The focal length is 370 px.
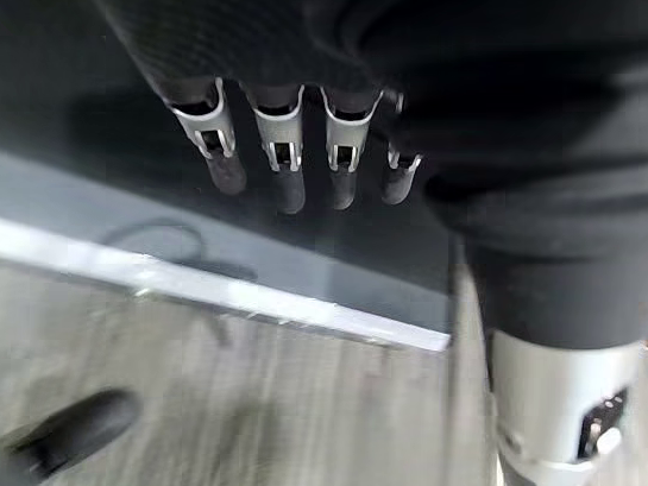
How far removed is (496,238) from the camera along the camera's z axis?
60mm

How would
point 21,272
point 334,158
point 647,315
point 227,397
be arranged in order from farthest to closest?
point 227,397, point 21,272, point 334,158, point 647,315

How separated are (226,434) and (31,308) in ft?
1.026

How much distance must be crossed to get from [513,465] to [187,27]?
4.51 inches

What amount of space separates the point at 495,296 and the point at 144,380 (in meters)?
0.573

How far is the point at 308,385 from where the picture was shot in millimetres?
620

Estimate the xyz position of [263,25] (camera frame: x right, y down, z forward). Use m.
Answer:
(-0.010, -0.037, 0.067)

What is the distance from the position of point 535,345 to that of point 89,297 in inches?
23.03

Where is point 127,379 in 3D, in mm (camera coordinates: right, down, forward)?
(-272, 191, 522)

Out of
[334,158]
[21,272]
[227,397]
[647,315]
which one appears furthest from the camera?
[227,397]

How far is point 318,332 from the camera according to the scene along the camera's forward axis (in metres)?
0.581

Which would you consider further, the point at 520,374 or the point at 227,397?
the point at 227,397

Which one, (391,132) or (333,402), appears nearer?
(391,132)

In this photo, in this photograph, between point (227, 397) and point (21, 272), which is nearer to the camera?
point (21, 272)

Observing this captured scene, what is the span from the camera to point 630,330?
6.0cm

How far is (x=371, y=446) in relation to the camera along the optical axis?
63.8 centimetres

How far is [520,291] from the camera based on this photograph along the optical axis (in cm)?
6.5

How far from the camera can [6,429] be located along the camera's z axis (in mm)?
457

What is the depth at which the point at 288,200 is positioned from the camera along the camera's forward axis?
0.189m

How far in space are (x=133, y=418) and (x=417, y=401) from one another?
19.21 inches

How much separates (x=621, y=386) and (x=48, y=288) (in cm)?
60.9

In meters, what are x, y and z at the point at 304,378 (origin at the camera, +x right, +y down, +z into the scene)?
(-0.032, 0.231, 0.621)

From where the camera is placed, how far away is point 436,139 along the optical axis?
0.060 metres
